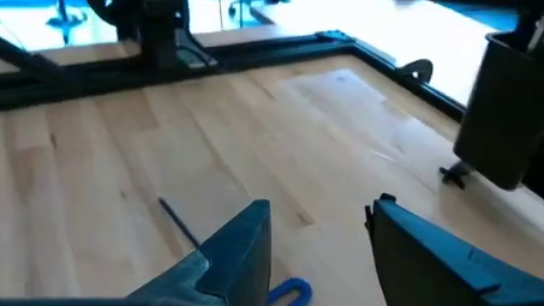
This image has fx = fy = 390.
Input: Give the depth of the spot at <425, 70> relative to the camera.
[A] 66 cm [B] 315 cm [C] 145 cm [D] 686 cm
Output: A
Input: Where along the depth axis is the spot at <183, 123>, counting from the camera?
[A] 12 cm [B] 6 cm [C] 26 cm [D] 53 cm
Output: D
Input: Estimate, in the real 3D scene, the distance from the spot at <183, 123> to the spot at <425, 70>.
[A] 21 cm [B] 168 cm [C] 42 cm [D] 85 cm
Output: C
